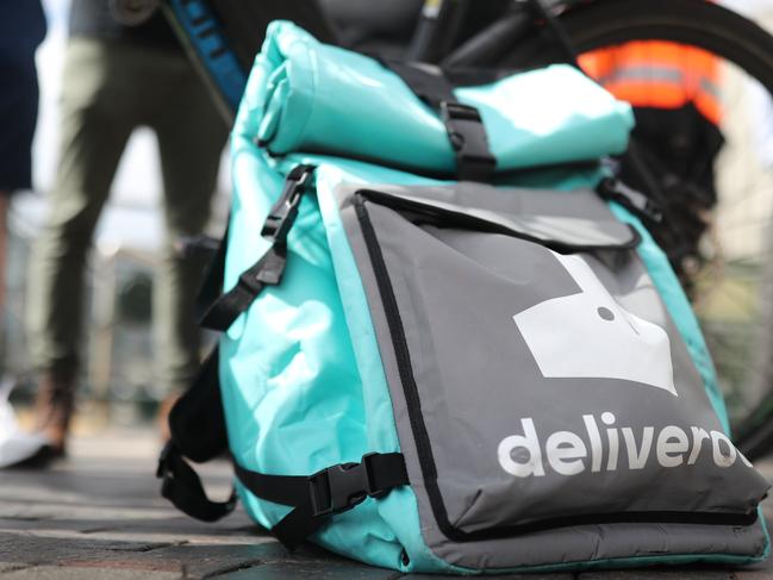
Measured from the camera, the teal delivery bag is 1.2 m away.
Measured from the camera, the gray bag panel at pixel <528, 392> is 1.2 m away.
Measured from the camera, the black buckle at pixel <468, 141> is 1.4 m away.
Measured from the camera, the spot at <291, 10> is 1.6 m away.
